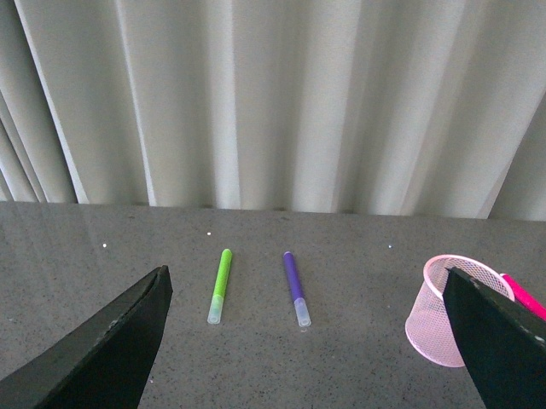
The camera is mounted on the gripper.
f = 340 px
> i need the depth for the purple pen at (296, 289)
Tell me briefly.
Looks like 19 in.
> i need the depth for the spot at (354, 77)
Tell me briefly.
Looks like 21 in.
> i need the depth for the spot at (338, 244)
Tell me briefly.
Looks like 23 in.
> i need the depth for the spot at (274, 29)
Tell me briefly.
Looks like 19 in.
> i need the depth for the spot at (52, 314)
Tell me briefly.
Looks like 17 in.
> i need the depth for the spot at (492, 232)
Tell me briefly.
Looks like 25 in.
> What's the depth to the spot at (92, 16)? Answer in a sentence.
The depth is 19 in.
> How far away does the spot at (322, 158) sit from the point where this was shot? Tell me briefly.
About 24 in.
